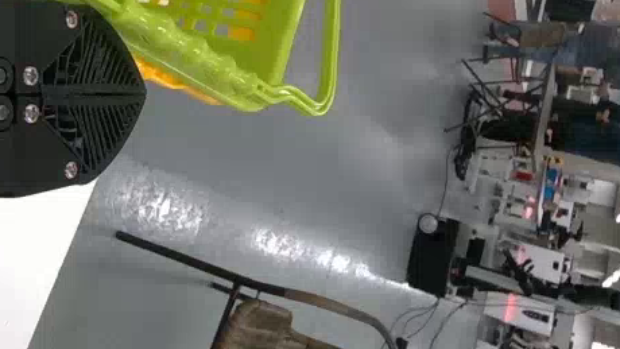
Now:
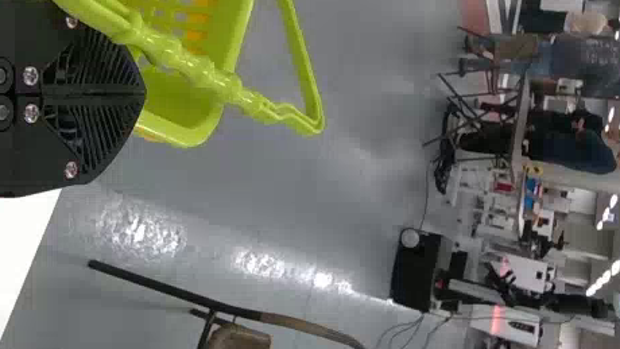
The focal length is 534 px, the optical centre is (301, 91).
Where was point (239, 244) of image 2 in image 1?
[260, 222]
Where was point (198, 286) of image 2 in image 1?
[220, 260]
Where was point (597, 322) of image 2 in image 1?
[616, 314]
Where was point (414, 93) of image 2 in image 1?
[437, 79]
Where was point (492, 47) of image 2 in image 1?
[518, 35]
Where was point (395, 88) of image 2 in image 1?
[418, 72]
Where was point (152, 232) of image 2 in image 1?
[177, 206]
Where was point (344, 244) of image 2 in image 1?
[363, 227]
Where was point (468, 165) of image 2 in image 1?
[488, 152]
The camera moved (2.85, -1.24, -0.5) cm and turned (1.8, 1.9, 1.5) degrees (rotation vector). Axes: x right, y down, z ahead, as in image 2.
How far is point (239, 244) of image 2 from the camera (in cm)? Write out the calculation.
Same point in image 1: (260, 222)
Lens distortion: small
Without the rotation = (260, 222) rotated by (-1.8, -1.9, -1.5) degrees = (245, 242)
Disparity in x = 245 − 239 = 6 px, too small to triangulate
Depth by eye ≈ 208.0 cm
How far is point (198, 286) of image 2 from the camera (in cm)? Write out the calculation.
Same point in image 1: (220, 260)
Lens distortion: small
Without the rotation = (220, 260) rotated by (-1.8, -1.9, -1.5) degrees = (206, 282)
Disparity in x = 206 − 198 = 8 px, too small to triangulate
Depth by eye ≈ 187.0 cm
